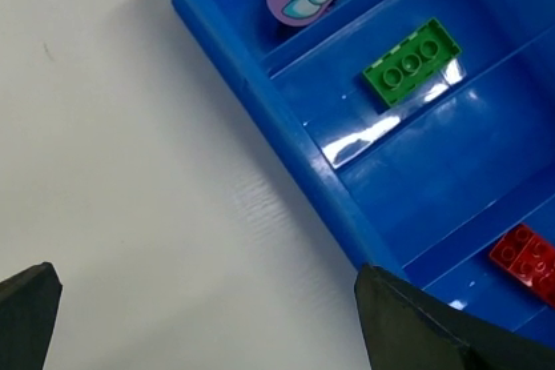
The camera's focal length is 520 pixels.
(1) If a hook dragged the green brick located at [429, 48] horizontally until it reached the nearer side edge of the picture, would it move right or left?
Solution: right
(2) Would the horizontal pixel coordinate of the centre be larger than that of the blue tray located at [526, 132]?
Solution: no
